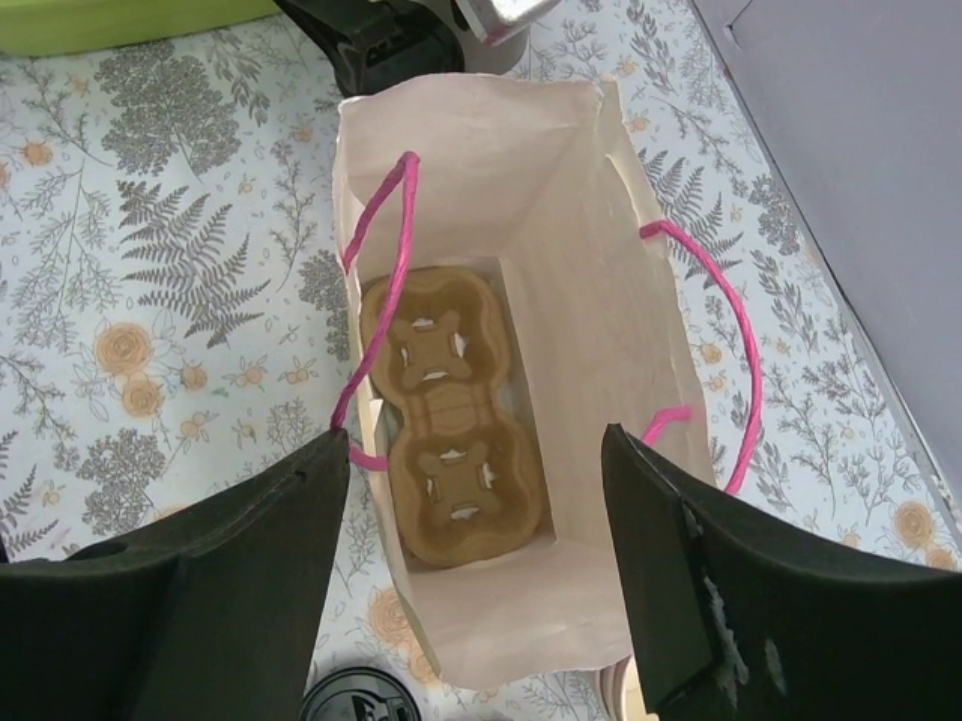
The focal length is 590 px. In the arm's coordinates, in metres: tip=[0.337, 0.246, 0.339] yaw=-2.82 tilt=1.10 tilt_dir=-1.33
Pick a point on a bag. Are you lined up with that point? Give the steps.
Bag: pixel (535, 199)
Where the gripper would land, going straight down: (419, 480)
Offset right in the picture ≈ 0.056 m
Offset up in the picture ≈ 0.156 m
Picture right, in the arm's axes = (cos(yaw), sin(yaw)) = (cos(-2.82), sin(-2.82)) = (-0.949, -0.316)
Picture up, in the arm's axes = (-sin(yaw), cos(yaw)) = (0.316, -0.949)
Move = offset right · picture right + offset up · picture up = 0.056 · (-0.949, -0.316) + 0.156 · (0.316, -0.949) = (-0.004, -0.166) m
Target = tip + move = (0.337, 0.246) + (-0.004, -0.166) = (0.333, 0.080) m
Length of the move = √((-0.004)² + (-0.166)²) = 0.166 m
Lined up (within 0.02 m)? 0.166 ≥ 0.02, so no
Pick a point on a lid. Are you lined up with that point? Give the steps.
Lid: pixel (352, 694)
Where the gripper would land, going straight down: (419, 480)
Offset right in the picture ≈ -0.042 m
Offset up in the picture ≈ -0.151 m
Picture right, in the arm's axes = (cos(yaw), sin(yaw)) = (cos(-2.82), sin(-2.82)) = (-0.949, -0.316)
Picture up, in the arm's axes = (-sin(yaw), cos(yaw)) = (0.316, -0.949)
Move = offset right · picture right + offset up · picture up = -0.042 · (-0.949, -0.316) + (-0.151) · (0.316, -0.949) = (-0.008, 0.157) m
Target = tip + move = (0.337, 0.246) + (-0.008, 0.157) = (0.329, 0.403) m
Length of the move = √((-0.008)² + 0.157²) = 0.157 m
Lined up (within 0.02 m)? 0.157 ≥ 0.02, so no
